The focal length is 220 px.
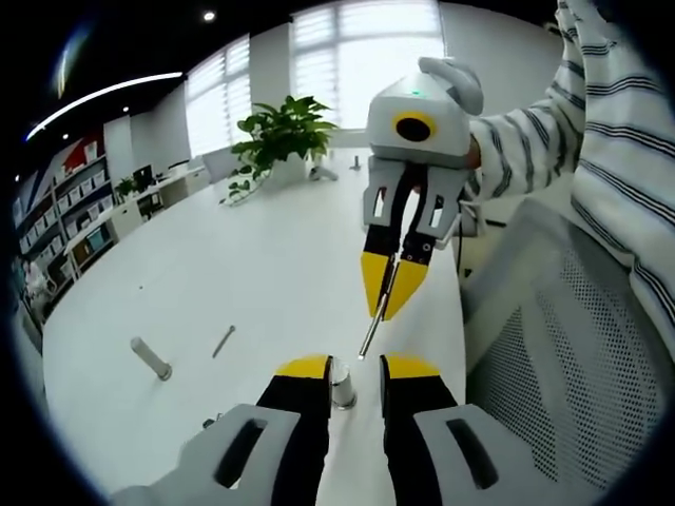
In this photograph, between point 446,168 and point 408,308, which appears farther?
point 408,308

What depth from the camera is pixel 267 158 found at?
0.694m

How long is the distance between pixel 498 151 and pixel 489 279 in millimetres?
166

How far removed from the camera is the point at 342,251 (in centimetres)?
39.1

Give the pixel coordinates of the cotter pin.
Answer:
[371,332]

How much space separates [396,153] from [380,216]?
0.051m

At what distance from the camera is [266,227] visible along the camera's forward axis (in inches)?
19.54

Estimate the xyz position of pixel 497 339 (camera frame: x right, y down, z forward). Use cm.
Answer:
(19.2, 10.9, 23.7)

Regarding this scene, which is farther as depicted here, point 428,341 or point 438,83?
point 428,341

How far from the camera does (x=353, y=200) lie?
24.05 inches

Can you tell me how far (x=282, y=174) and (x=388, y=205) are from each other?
768 millimetres

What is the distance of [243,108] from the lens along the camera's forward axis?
2.327m

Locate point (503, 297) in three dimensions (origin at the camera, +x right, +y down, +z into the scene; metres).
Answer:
(0.197, 0.052, 0.240)

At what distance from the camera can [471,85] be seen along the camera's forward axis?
9.8cm

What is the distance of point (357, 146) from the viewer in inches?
87.10

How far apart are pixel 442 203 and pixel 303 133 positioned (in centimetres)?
76.0

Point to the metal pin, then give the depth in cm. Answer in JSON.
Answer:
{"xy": [343, 387], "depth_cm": 14.2}

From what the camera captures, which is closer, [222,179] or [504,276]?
[504,276]

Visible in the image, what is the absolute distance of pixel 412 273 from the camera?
151mm
